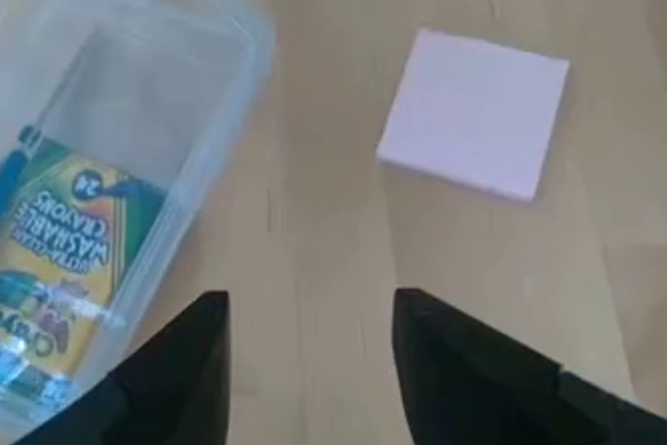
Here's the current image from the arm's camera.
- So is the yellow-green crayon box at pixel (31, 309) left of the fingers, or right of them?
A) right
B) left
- B)
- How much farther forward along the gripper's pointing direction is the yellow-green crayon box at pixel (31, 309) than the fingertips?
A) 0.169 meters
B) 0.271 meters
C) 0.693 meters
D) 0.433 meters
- A)
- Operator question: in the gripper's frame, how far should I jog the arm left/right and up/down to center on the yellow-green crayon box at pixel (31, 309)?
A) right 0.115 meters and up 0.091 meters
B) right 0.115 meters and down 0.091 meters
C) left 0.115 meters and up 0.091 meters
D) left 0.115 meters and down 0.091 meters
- D)
